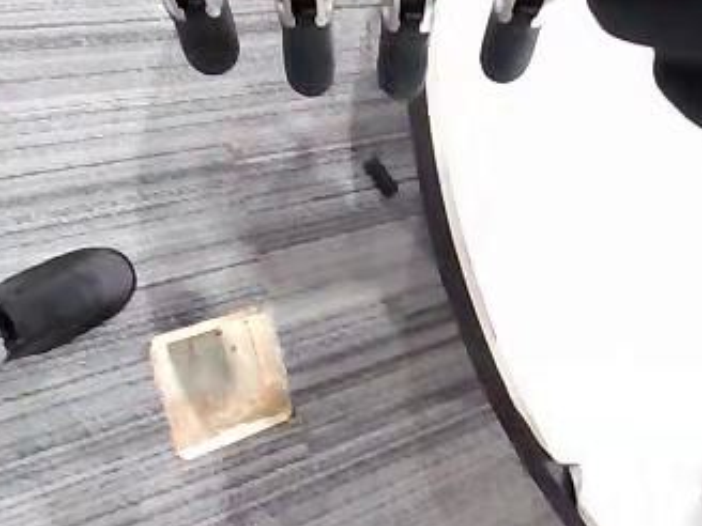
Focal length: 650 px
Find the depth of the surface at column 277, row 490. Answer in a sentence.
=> From where the picture was taken, the surface at column 277, row 490 is about 0.634m away.
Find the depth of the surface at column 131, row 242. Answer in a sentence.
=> From where the picture was taken, the surface at column 131, row 242 is about 0.607m away.
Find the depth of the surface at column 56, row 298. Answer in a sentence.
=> From where the picture was taken, the surface at column 56, row 298 is about 0.554m away.
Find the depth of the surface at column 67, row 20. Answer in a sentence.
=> From where the picture was taken, the surface at column 67, row 20 is about 0.601m away.
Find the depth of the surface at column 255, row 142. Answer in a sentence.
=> From where the picture was taken, the surface at column 255, row 142 is about 0.648m away.
